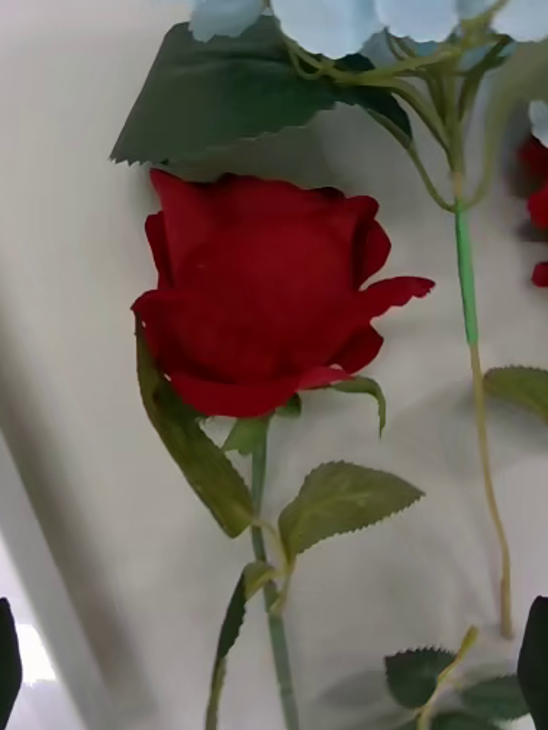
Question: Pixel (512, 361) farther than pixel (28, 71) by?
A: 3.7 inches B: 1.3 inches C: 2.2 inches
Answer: C

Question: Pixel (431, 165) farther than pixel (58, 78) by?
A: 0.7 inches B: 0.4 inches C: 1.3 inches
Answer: C

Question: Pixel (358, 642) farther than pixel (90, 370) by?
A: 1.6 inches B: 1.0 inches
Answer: A

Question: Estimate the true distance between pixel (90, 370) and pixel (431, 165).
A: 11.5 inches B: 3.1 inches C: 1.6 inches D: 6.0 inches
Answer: D

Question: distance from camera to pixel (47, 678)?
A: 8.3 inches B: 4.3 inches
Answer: A

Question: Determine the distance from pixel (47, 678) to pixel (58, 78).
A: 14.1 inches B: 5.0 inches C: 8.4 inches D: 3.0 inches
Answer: C

